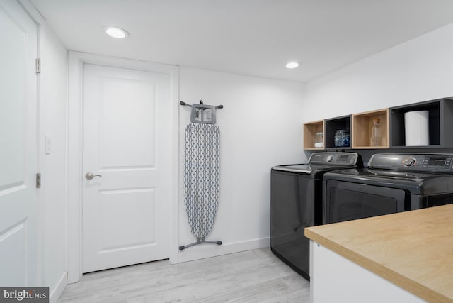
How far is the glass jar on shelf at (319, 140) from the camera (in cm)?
282.6
